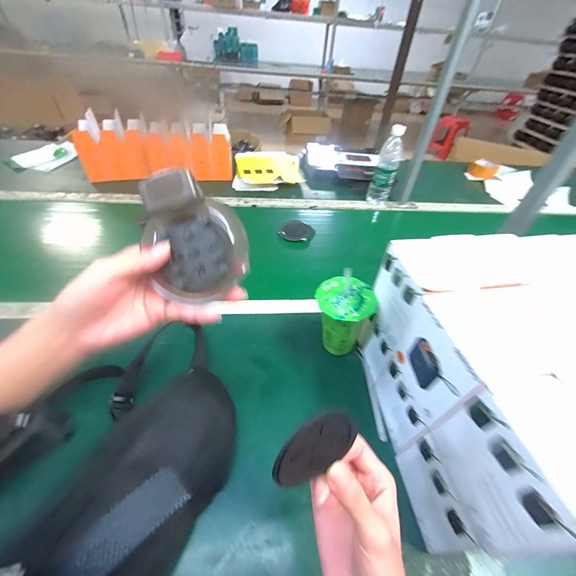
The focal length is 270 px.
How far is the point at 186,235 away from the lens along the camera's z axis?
0.22 metres

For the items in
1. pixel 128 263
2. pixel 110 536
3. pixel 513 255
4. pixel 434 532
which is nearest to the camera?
pixel 128 263

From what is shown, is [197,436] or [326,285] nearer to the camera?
[197,436]

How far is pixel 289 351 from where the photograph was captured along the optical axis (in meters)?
0.48

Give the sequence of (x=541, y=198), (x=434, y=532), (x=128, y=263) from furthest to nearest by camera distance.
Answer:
1. (x=541, y=198)
2. (x=434, y=532)
3. (x=128, y=263)

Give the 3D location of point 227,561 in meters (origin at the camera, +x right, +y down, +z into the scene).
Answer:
(-0.065, 0.294, 0.291)

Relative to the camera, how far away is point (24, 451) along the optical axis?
0.706ft

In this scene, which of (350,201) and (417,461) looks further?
(350,201)

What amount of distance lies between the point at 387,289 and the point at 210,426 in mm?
289

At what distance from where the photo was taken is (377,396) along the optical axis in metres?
0.41

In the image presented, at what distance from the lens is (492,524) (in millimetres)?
219

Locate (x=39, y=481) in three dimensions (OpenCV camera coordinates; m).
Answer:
(-0.289, 0.225, 0.314)

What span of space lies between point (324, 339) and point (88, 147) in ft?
2.79

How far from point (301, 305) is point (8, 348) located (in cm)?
41.9

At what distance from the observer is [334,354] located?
46.7cm

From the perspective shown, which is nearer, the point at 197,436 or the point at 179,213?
the point at 179,213

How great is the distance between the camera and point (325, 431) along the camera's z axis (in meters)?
0.17

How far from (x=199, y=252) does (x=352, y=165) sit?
895 mm

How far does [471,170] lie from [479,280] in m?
1.01

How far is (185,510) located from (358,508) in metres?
0.21

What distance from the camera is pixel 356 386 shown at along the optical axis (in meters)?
0.43

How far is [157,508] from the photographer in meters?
0.28

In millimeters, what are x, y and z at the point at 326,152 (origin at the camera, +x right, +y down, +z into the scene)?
(143, -511, 1018)
